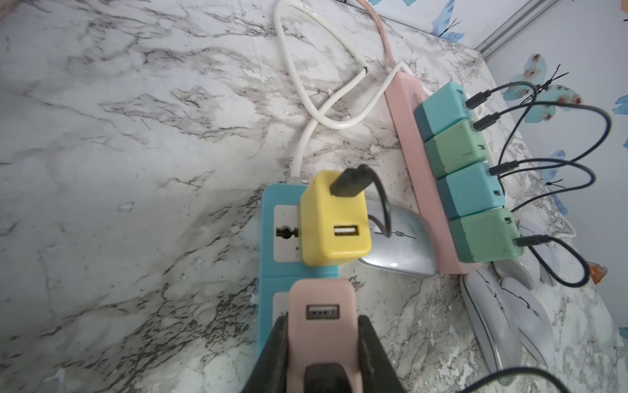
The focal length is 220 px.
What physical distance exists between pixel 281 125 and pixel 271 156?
32 millimetres

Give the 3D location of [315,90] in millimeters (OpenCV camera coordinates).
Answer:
(-2, -109, 233)

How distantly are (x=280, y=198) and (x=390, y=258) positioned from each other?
11.5cm

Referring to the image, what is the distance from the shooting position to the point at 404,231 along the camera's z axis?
0.687ft

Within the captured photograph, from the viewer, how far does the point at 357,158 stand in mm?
233

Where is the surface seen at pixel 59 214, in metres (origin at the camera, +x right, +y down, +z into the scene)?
(-0.138, 0.007, 0.117)

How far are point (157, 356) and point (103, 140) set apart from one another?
12.4 cm

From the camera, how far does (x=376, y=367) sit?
0.216 feet

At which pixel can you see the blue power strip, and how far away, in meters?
(268, 231), 0.136 meters

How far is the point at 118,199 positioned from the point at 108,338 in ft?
0.23

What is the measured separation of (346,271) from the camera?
0.19 metres

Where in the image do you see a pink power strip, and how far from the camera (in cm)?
(410,162), 26.0 cm

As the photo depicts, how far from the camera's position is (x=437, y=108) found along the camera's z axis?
231 mm

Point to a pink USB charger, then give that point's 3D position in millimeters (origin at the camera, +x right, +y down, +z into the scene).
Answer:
[321,300], at (2, 34, 79)

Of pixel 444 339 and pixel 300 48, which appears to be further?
pixel 300 48

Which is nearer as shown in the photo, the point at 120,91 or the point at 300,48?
the point at 120,91

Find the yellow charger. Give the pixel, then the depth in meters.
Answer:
(331, 221), 0.109 meters

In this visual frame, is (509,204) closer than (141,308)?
No

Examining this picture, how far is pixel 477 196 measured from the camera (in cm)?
20.2

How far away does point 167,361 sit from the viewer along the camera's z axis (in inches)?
4.75

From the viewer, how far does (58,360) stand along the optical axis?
103mm
